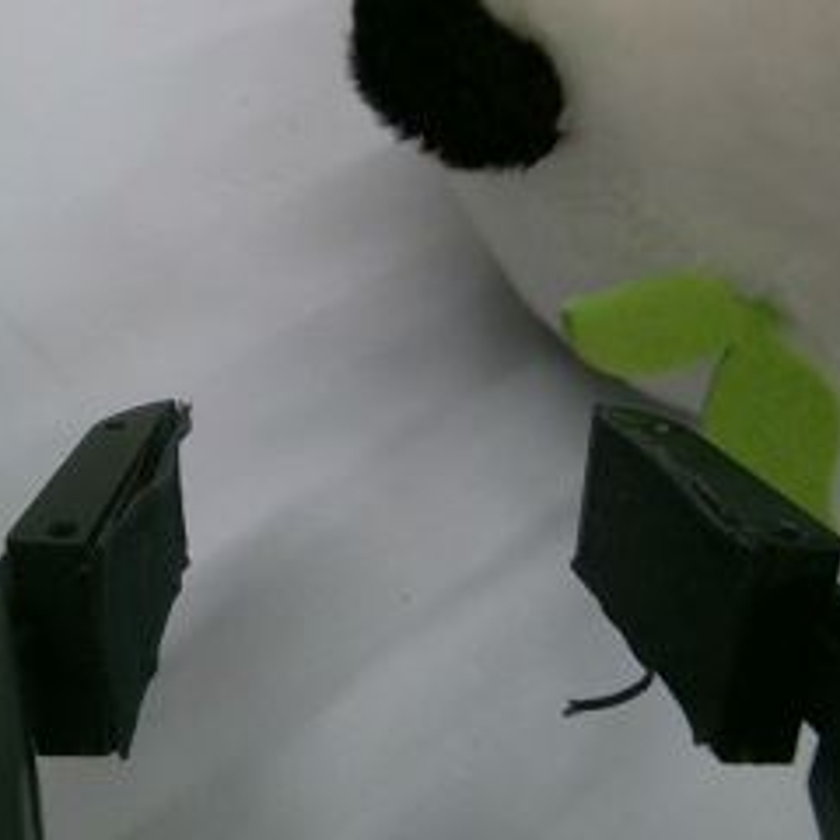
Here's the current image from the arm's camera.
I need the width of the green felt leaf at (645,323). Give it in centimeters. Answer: 1.2
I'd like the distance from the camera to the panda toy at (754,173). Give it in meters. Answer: 0.098
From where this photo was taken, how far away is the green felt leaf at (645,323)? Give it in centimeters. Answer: 10.7
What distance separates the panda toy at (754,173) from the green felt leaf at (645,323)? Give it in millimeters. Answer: 23
